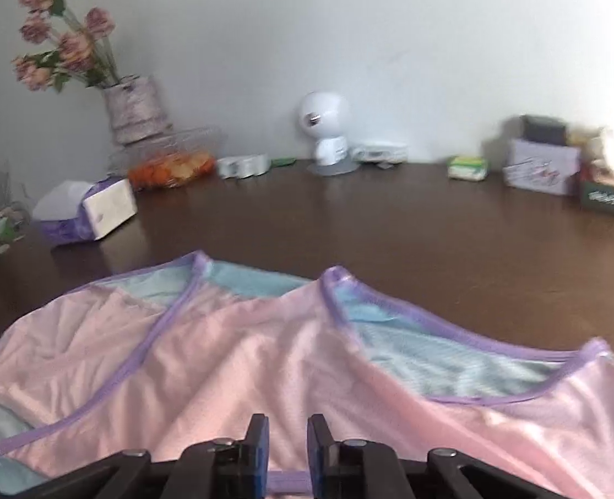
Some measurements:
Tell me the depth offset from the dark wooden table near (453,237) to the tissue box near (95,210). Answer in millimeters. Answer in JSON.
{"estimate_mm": 153}
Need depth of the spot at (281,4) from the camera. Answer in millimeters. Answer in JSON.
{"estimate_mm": 647}
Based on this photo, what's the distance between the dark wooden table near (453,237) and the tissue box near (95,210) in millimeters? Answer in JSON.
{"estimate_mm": 479}
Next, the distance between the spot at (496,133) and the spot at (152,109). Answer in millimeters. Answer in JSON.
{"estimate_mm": 719}
